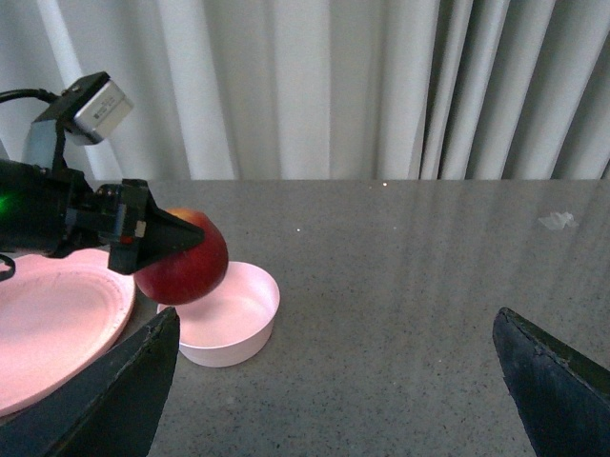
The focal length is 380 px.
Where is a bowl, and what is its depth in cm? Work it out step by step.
Location: (227, 324)
Edge pixels: (185, 355), (274, 281)
Apparent size = √((274 - 185)² + (355 - 281)²) = 116 px
Real size ≈ 11.4 cm
Distance from the camera = focal length · real size / apparent size = 380 · 11.4 / 116 = 37.3 cm
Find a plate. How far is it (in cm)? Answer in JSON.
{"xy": [67, 307], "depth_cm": 42.6}
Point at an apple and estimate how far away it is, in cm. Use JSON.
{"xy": [187, 275], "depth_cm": 32.4}
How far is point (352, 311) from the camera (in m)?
0.42
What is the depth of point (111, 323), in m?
0.40
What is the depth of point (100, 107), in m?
0.26
